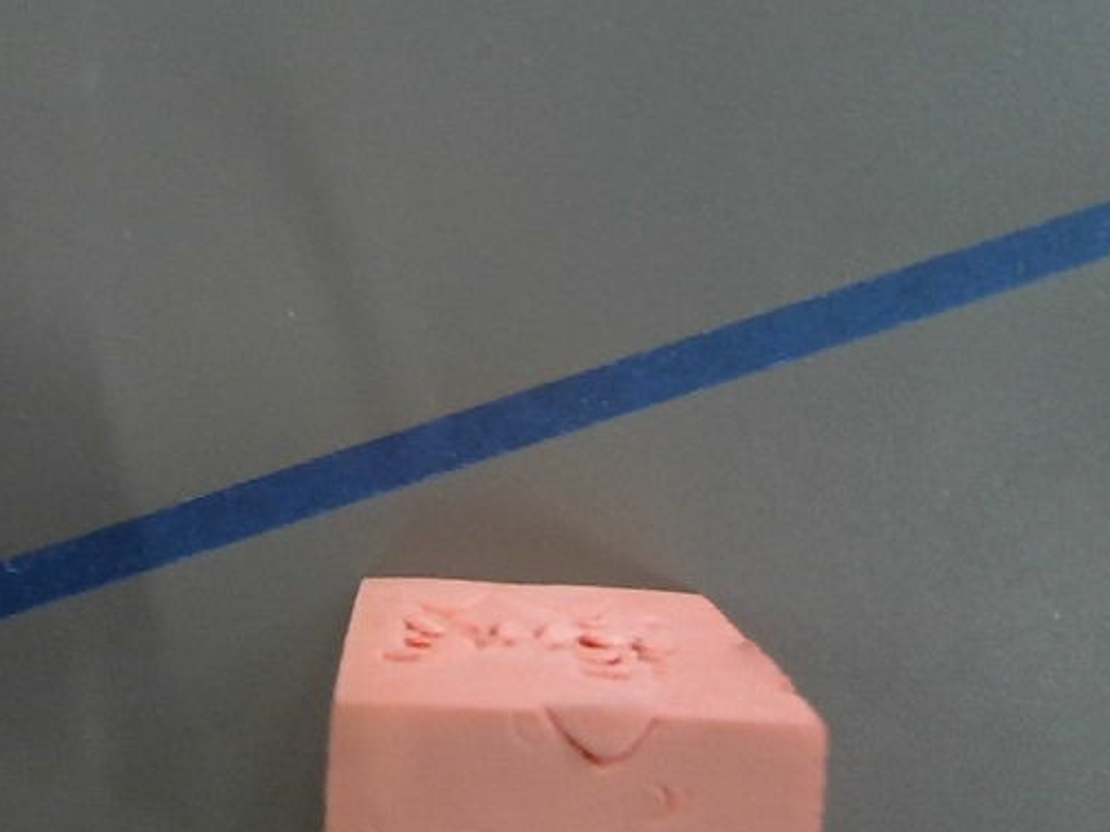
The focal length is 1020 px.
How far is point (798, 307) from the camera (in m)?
0.184
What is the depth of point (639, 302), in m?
0.183
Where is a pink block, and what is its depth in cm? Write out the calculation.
Location: (516, 720)
Opposite edges: (333, 718), (818, 718)
Size in the image = 818 - 333 = 485 px
Physical size ≈ 6.0 cm
Distance from the camera = focal length * physical size / size in the image = 1020 * 6.0 / 485 = 12.6 cm
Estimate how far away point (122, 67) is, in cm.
17.9
